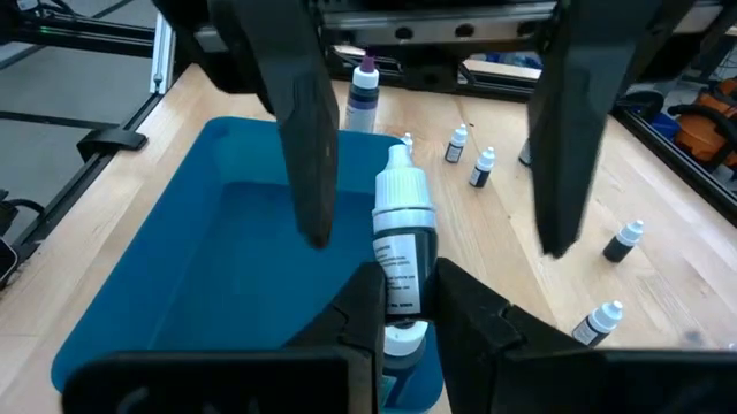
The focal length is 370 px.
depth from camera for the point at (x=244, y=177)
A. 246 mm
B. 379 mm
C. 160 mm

B

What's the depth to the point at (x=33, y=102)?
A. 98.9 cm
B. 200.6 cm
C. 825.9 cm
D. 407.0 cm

B

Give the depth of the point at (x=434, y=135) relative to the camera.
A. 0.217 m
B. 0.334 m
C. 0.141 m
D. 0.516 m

D

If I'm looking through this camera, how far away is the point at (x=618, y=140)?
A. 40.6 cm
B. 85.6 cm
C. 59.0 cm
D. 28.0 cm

C

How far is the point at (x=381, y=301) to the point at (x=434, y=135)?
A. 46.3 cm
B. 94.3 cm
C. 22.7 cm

A

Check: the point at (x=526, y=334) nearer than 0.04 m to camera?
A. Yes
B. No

B

